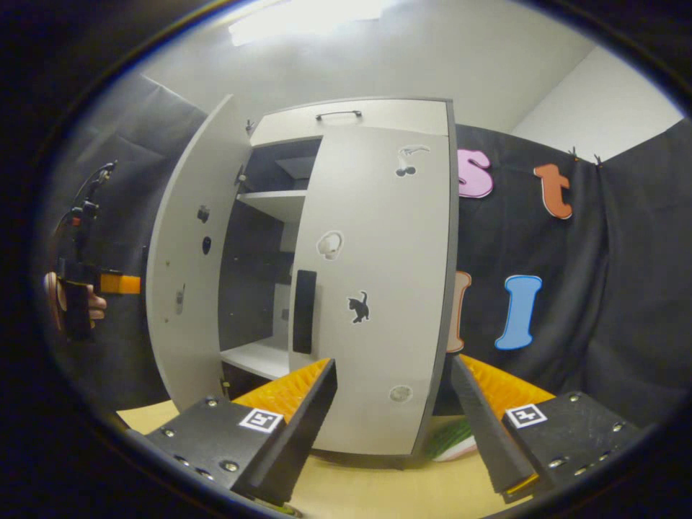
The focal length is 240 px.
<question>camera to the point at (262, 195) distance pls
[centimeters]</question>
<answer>54.1 cm.</answer>
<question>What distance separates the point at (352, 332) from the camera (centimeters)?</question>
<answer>36.9 cm.</answer>
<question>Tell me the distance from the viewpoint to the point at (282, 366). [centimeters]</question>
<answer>51.8 cm.</answer>
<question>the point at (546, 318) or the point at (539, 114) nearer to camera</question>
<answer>The point at (546, 318).</answer>
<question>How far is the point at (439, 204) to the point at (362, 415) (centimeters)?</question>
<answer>47.3 cm.</answer>
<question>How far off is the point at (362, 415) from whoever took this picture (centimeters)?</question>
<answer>34.8 cm.</answer>
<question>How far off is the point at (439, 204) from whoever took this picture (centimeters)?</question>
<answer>37.4 cm.</answer>
